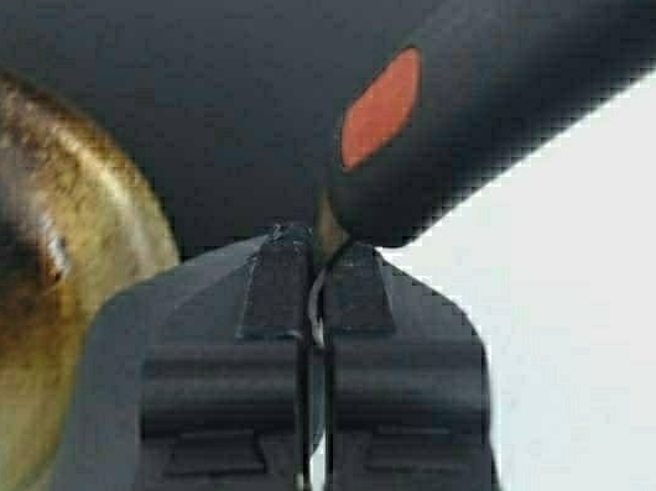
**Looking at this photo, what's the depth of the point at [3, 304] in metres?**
0.300 metres

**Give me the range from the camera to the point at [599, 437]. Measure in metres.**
0.310 metres

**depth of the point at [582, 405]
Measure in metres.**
0.314 metres

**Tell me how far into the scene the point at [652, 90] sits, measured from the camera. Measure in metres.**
0.383 metres

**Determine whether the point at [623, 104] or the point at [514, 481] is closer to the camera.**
The point at [514, 481]

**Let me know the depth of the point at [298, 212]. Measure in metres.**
0.323 metres

